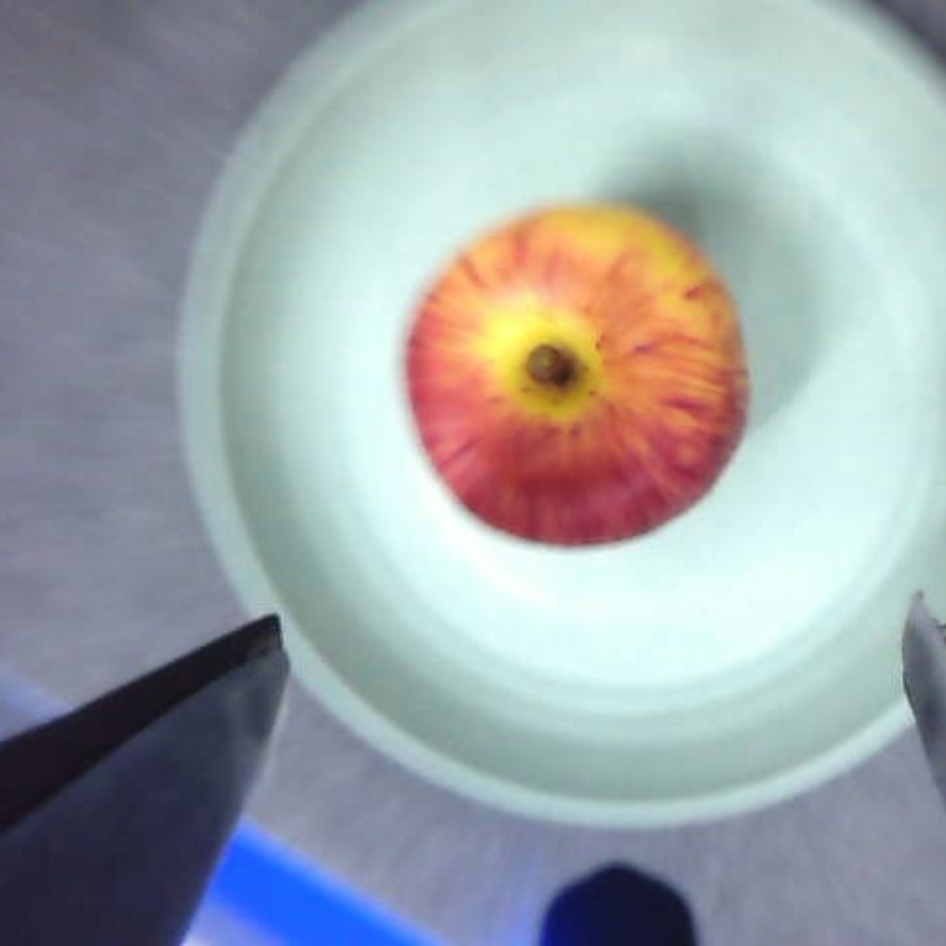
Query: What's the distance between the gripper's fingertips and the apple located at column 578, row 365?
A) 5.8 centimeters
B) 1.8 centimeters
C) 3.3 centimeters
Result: A)
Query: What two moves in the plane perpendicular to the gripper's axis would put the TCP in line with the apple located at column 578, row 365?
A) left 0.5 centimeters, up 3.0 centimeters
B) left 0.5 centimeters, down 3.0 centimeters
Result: A)
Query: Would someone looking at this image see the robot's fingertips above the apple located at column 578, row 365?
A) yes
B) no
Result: B)
